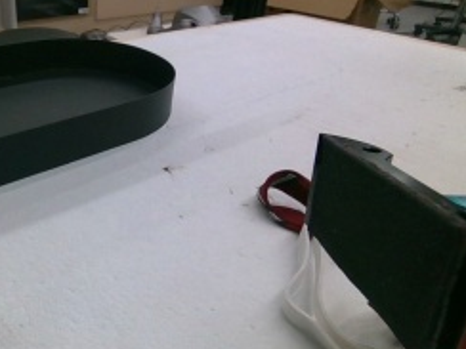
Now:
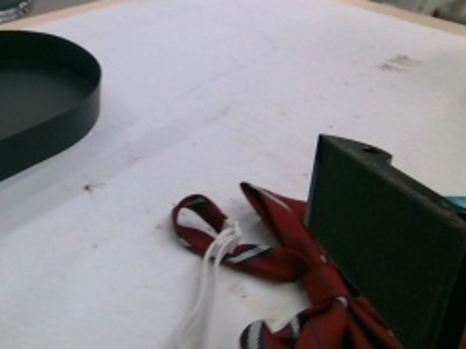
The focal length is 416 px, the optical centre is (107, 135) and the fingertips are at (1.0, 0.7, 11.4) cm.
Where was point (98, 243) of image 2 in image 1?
[184, 214]
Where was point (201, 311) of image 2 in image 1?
[304, 279]
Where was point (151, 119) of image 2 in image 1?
[224, 119]
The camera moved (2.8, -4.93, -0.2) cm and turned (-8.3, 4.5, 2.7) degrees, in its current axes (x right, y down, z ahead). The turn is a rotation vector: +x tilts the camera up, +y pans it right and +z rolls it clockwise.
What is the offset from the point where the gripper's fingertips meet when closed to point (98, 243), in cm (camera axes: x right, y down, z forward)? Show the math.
Match in image 1: (184, 214)
Lens distortion: small
Corrected for the turn = (184, 214) rotated by (8.3, -4.5, -2.7) degrees = (152, 149)
Disparity in y = 149 − 243 = -94 px
Pixels from centre = 149 − 135 = 14 px
Depth = (focal length × move down − pixels from centre × move ahead) / disparity = (416 × (-4.93) − 14 × (-0.2)) / (-94) = (-2050.88 − (-2.8)) / (-94) = -2048.08 / (-94) = 21.8 cm
Right of the camera = (x − centre x) × depth / focal length = (98 − 107) × 21.8 / 416 = -0.5 cm
Down from the camera = (y − centre y) × depth / focal length = (243 − 135) × 21.8 / 416 = 5.7 cm
From the fingertips = (right, down, depth) − fingertips = (-0.5, 5.7, 21.8) − (1.0, 0.7, 11.4) = (-1.5, 5.0, 10.4) cm
Between the fingers? no
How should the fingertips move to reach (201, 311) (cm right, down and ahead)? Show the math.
Match in image 1: (304, 279)
Lens distortion: small
Corrected for the turn = (304, 279) rotated by (8.3, -4.5, -2.7) degrees = (264, 203)
Disparity in y = 203 − 311 = -108 px
Pixels from centre = 203 − 135 = 68 px
Depth = (focal length × move down − pixels from centre × move ahead) / disparity = (416 × (-4.93) − 68 × (-0.2)) / (-108) = (-2050.88 − (-13.6)) / (-108) = -2037.28 / (-108) = 18.9 cm
Right of the camera = (x − centre x) × depth / focal length = (201 − 107) × 18.9 / 416 = 4.3 cm
Down from the camera = (y − centre y) × depth / focal length = (311 − 135) × 18.9 / 416 = 8.0 cm
From the fingertips = (right, down, depth) − fingertips = (4.3, 8.0, 18.9) − (1.0, 0.7, 11.4) = (3.3, 7.3, 7.5) cm
Between the fingers? no
